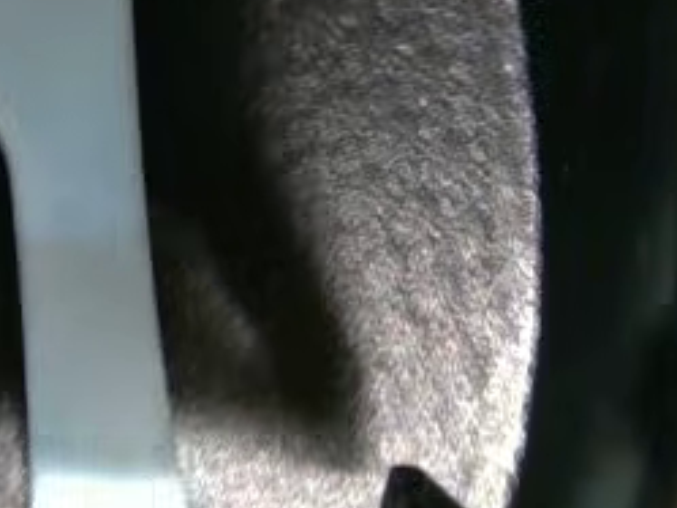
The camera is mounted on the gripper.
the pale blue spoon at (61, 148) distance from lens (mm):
81
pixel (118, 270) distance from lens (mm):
87
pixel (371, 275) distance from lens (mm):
95
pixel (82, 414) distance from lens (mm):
93
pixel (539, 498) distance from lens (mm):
115
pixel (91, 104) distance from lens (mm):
81
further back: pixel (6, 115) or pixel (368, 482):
pixel (368, 482)
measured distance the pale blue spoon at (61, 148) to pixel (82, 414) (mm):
30
